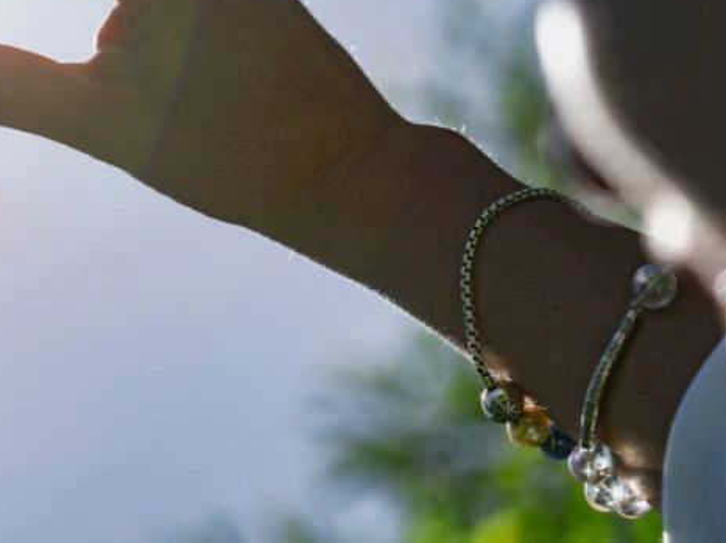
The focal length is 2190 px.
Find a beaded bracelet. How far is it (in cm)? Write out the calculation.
Position in the image: (532, 413)
Edges: (522, 190), (595, 507)
Apparent size = sqrt((595 - 522)**2 + (507 - 190)**2) = 325 px
Actual size ~ 7.1 cm
Distance from the camera = focal length * actual size / apparent size = 2190 * 7.1 / 325 = 47.8 cm
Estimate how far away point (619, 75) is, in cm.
31.2
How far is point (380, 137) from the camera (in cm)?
50.4
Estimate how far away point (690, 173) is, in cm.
30.8
